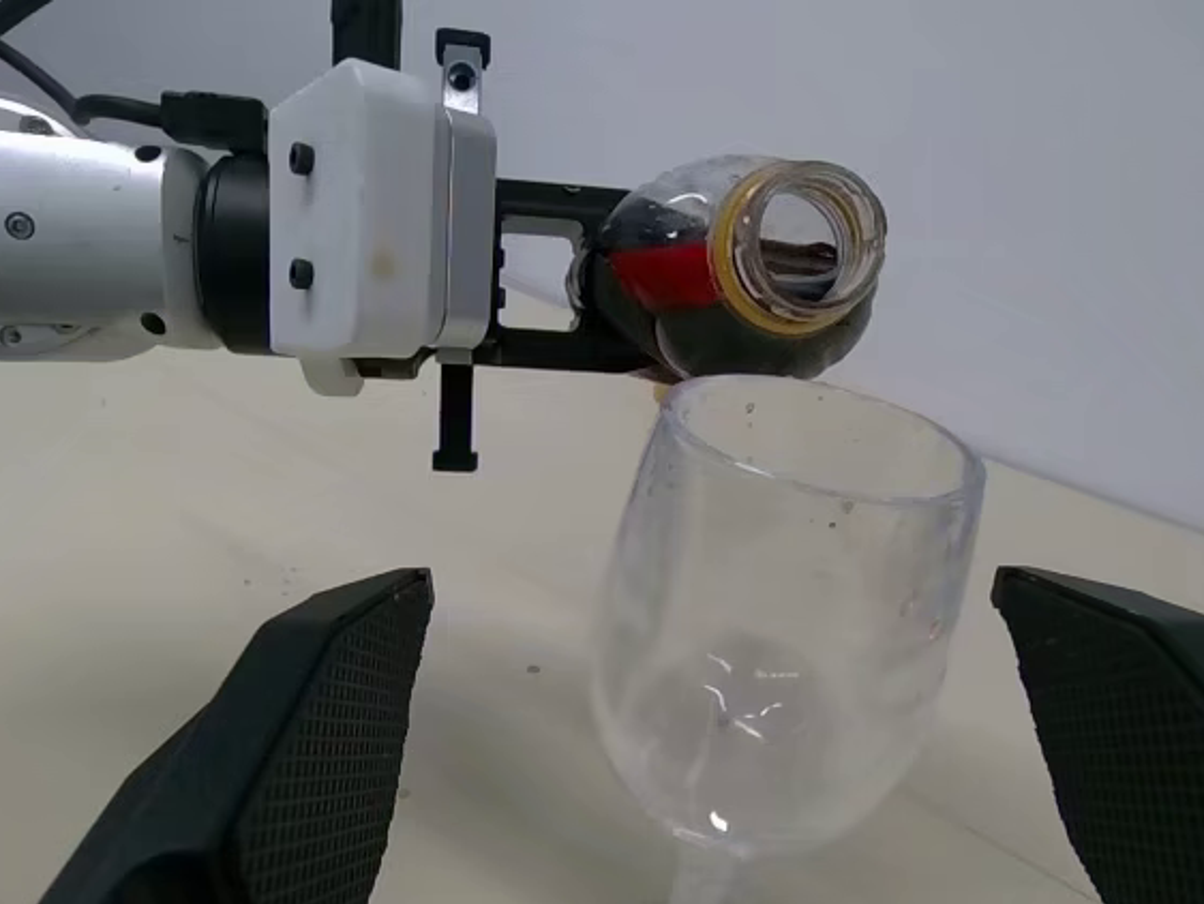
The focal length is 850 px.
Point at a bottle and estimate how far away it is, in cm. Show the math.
Pixel: (740, 262)
Edges: (728, 157), (728, 371)
Apparent span = 371 − 157 = 214 px
Physical span ≈ 4.3 cm
Depth = focal length × physical span ÷ apparent span = 850 × 4.3 ÷ 214 = 17.1 cm
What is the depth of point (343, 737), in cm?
7.5
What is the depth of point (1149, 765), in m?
0.074
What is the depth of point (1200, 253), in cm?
51.2
